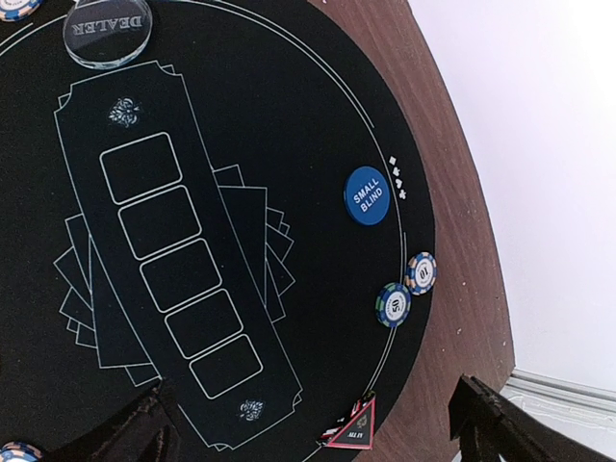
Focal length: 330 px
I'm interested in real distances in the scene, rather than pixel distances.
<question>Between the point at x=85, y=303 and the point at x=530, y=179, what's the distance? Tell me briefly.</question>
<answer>Estimated: 45 cm.</answer>
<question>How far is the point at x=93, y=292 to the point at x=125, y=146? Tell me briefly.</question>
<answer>approx 9 cm</answer>
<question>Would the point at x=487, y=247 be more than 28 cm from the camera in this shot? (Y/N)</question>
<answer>Y.</answer>
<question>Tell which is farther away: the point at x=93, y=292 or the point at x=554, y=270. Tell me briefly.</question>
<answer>The point at x=554, y=270 is the farther one.</answer>
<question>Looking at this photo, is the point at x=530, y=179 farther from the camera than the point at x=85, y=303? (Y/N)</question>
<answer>Y.</answer>
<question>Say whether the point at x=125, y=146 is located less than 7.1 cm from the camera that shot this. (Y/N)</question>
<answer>N.</answer>
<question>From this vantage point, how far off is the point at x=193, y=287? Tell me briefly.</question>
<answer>It's 19 cm away.</answer>
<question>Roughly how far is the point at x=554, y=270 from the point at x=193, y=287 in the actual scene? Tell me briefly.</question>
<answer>Just about 44 cm.</answer>
